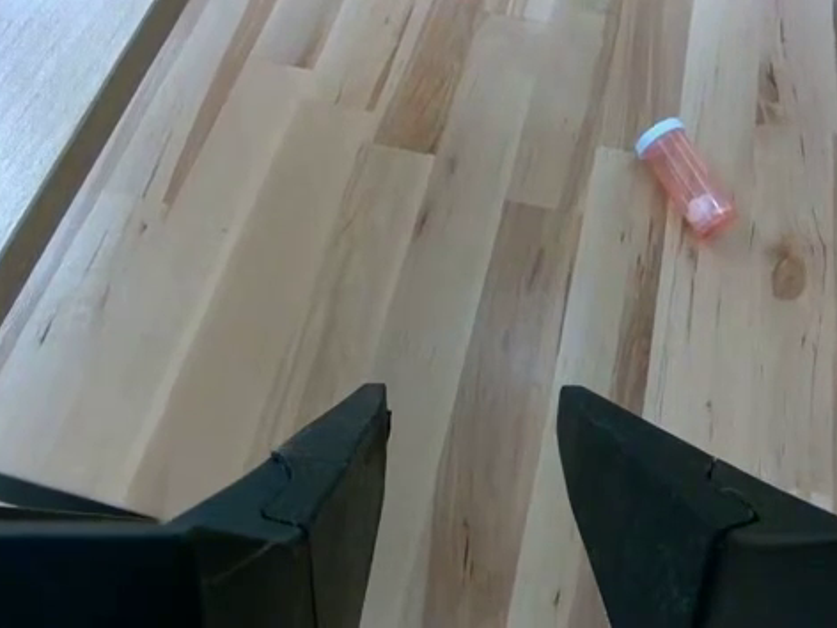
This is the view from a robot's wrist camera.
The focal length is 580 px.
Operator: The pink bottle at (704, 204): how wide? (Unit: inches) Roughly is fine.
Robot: 1 in, roughly.
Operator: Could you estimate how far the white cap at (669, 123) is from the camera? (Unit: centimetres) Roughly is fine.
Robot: Maybe 30 cm.
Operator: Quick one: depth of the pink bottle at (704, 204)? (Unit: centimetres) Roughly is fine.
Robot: 30 cm, roughly.
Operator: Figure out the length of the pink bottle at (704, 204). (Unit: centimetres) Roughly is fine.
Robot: Best guess, 6 cm.
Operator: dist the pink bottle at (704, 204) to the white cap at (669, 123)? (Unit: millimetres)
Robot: Looks like 47 mm.
